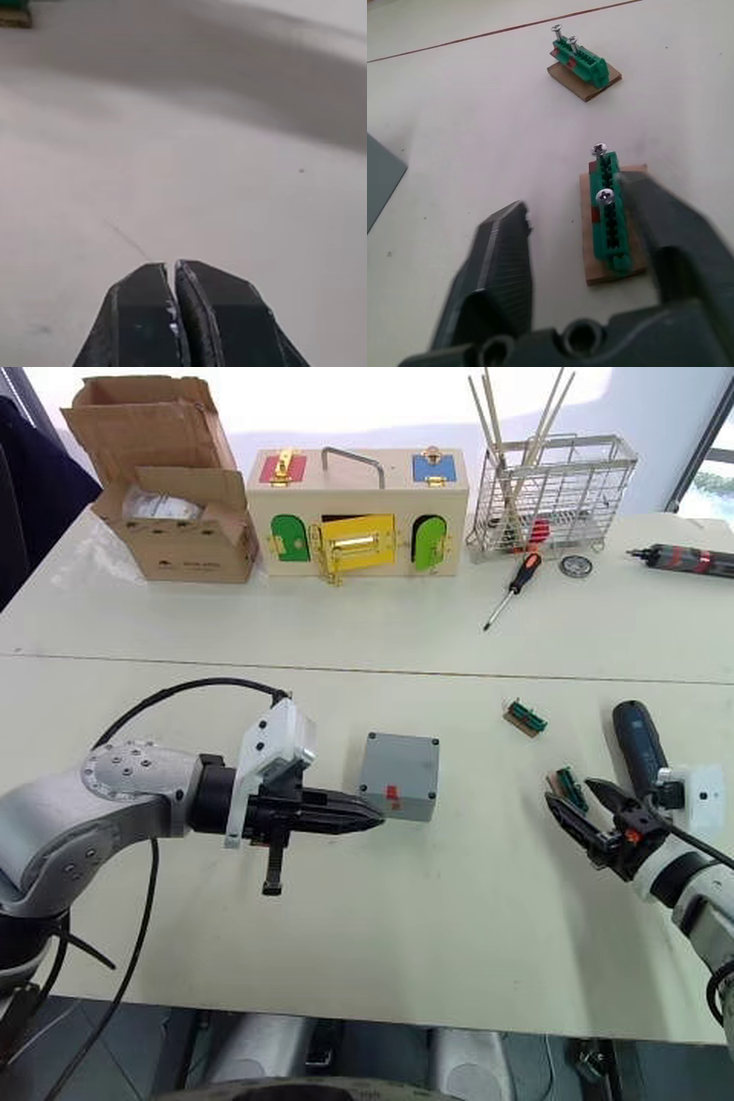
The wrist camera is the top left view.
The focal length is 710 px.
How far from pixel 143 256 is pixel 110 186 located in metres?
0.030

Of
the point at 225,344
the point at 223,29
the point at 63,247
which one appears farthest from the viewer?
the point at 223,29

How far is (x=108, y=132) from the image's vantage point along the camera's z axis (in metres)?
0.265

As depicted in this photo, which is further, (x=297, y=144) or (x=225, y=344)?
(x=297, y=144)

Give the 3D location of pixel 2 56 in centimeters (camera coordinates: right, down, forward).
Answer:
(-7.1, -5.0, 27.5)

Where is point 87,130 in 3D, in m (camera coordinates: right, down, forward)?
(-0.036, -0.019, 0.262)

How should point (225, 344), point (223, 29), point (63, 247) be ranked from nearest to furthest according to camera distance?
1. point (225, 344)
2. point (63, 247)
3. point (223, 29)

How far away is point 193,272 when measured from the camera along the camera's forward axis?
0.278ft

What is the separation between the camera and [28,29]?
291 millimetres

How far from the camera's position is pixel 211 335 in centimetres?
7.5

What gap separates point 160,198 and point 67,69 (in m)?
0.070

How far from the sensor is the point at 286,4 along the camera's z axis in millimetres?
370

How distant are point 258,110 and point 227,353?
0.237 metres

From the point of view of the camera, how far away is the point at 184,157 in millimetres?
269

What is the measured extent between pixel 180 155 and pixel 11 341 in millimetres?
103

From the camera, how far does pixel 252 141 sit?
0.287 m

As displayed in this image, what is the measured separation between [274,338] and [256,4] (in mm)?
305

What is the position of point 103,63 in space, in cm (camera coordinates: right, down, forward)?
(-3.3, -4.8, 29.0)

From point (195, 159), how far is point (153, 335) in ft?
0.651

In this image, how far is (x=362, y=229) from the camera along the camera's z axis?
27.4cm

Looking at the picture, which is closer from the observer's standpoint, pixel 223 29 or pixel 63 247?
pixel 63 247

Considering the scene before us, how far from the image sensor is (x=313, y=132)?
305 millimetres
